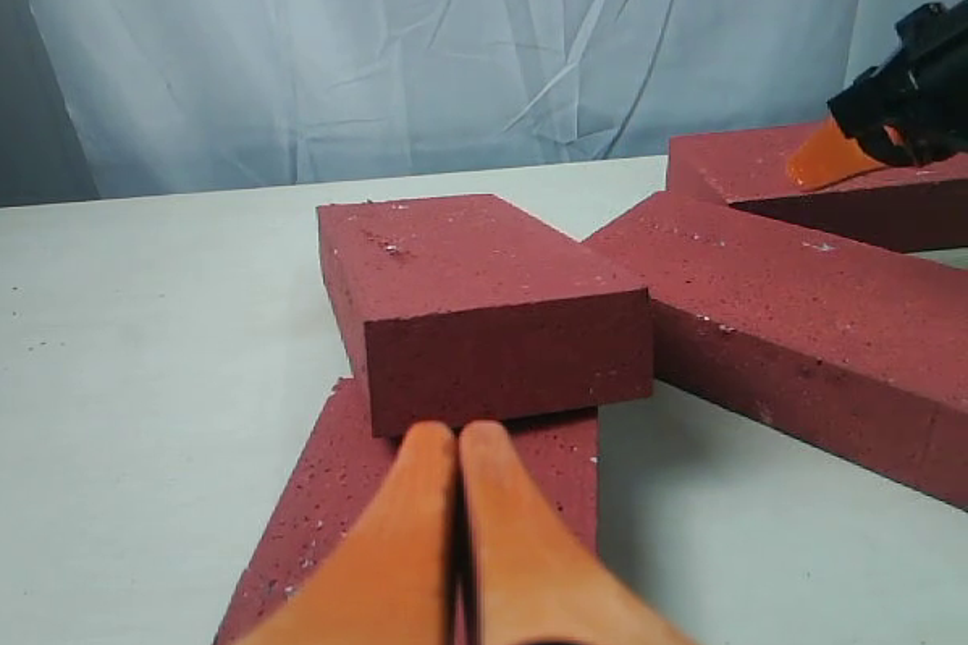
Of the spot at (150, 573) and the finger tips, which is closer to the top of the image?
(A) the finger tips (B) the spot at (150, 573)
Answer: (A) the finger tips
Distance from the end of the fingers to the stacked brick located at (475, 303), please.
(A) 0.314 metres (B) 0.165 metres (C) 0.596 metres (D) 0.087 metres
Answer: (B) 0.165 metres
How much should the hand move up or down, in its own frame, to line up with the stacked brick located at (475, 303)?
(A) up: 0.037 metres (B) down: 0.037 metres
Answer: (B) down: 0.037 metres
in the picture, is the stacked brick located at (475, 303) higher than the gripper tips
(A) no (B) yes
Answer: (B) yes
